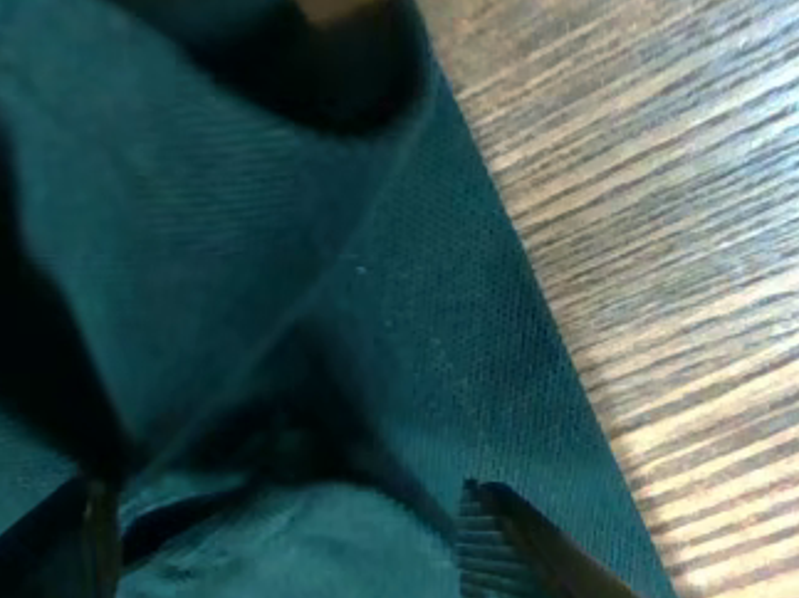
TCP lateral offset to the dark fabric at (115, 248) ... 0.024m to the left
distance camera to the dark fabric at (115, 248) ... 0.113m
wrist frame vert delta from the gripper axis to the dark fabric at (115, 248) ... 0.021m up
